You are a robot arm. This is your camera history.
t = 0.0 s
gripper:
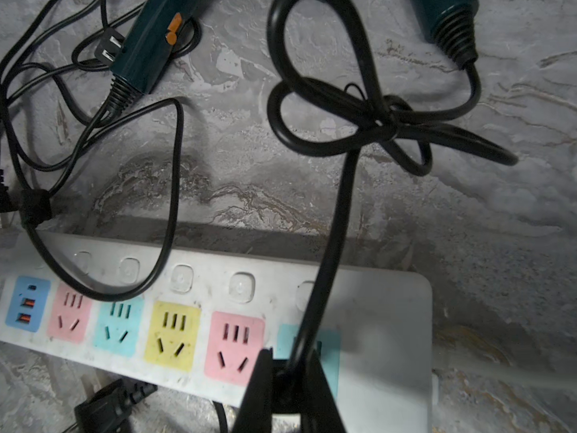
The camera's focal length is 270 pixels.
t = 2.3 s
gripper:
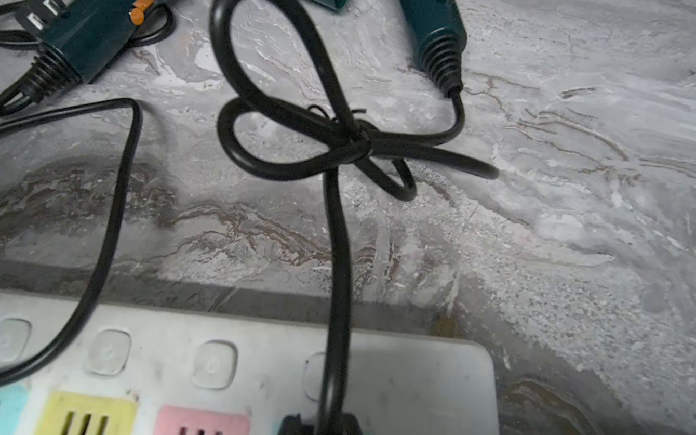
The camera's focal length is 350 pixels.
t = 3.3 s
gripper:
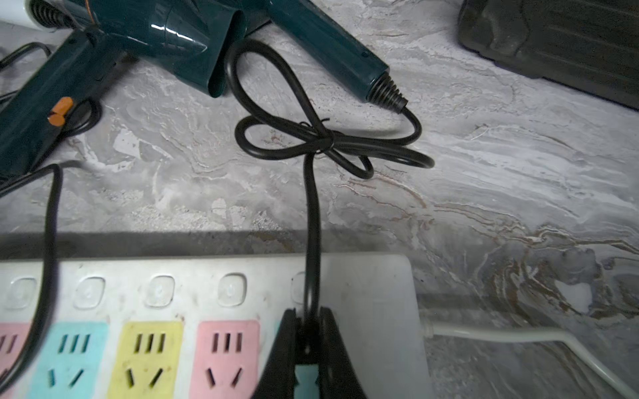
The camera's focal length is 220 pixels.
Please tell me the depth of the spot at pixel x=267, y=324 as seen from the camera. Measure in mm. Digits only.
120
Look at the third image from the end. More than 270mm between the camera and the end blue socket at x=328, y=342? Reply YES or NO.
NO
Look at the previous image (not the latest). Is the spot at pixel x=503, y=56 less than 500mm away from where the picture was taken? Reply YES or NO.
YES
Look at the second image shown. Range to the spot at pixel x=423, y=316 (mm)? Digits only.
165
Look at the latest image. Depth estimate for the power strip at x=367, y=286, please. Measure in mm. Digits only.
125
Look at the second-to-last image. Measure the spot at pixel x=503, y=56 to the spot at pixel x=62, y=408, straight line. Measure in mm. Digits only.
288
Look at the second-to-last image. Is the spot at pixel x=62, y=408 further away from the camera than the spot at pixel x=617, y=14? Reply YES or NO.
NO
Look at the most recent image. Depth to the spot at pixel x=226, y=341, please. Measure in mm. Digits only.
118
